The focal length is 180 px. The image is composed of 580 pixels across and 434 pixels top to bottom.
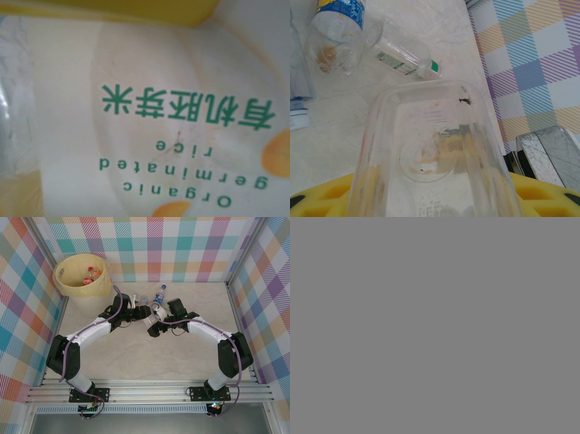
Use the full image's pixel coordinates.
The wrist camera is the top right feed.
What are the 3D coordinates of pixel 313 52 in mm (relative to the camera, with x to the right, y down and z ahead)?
(-146, -69, 216)

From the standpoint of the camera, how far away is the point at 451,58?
1.604 feet

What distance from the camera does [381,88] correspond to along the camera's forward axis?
302mm

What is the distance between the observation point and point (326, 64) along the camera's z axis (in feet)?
0.719

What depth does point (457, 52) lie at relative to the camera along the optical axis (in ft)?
1.712

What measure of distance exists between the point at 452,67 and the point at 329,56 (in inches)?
12.95

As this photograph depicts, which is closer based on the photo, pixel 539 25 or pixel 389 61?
pixel 389 61

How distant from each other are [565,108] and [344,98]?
624mm

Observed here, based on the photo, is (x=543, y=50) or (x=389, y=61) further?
(x=543, y=50)

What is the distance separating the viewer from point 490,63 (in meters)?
0.684

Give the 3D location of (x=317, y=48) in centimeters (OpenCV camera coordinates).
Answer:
(-13.8, -7.2, 21.1)

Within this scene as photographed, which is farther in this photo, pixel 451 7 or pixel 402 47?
pixel 451 7

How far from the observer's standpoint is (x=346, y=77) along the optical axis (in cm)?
26.2

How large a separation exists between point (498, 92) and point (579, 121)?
26.2 cm

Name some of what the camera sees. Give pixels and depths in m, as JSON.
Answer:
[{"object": "blue-labelled bottle", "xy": [337, 27], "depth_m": 0.210}, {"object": "green-capped bottle", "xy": [405, 61], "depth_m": 0.296}]

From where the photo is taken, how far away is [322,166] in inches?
8.47

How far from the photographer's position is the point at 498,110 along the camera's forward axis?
0.688 metres

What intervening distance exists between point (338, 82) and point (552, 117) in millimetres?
628
